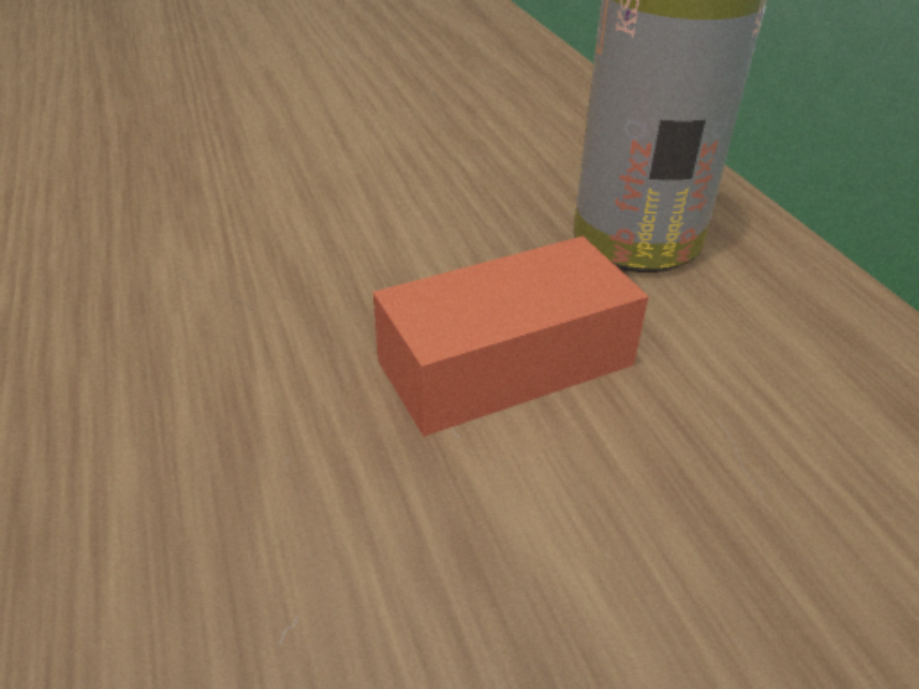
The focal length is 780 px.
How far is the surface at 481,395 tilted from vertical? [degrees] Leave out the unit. 0
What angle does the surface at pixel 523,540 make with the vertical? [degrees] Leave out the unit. 90
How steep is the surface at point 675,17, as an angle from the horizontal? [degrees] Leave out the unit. 90
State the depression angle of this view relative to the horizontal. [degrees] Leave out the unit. 40
